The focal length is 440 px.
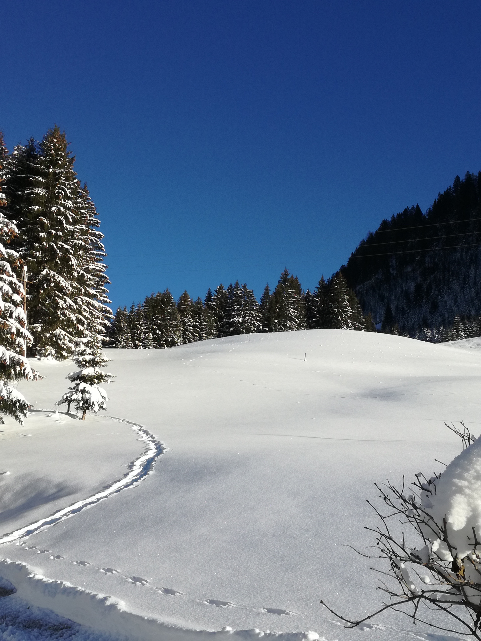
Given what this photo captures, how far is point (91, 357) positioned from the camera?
14.6m

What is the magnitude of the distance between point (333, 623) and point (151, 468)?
5.35 metres

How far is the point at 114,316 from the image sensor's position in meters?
34.1

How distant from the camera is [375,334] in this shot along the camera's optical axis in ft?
129

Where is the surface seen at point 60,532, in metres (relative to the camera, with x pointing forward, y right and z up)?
(5.47, -2.24, -2.63)

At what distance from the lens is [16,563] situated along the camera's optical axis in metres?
4.61

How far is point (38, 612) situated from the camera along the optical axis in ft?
13.0

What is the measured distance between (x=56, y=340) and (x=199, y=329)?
1583 inches

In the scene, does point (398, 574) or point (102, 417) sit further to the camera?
point (102, 417)

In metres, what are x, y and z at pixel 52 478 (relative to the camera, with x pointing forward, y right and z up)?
(7.95, -3.39, -2.84)

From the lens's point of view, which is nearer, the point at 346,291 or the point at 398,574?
the point at 398,574

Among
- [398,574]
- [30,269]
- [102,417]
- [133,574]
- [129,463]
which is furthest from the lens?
[30,269]

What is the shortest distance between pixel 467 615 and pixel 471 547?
1996mm

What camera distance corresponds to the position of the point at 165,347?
59.1m

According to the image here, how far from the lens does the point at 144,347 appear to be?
59.0 meters

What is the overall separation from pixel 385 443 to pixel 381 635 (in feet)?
22.3

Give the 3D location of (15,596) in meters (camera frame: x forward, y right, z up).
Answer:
(4.23, -2.15, -2.64)

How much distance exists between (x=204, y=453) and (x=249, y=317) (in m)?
50.5

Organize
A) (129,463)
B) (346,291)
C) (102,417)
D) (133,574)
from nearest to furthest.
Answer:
(133,574) → (129,463) → (102,417) → (346,291)

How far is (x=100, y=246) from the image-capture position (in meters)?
34.1

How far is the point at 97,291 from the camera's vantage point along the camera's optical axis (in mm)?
34125

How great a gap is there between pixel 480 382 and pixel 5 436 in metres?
18.8

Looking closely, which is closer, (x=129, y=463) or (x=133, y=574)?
(x=133, y=574)
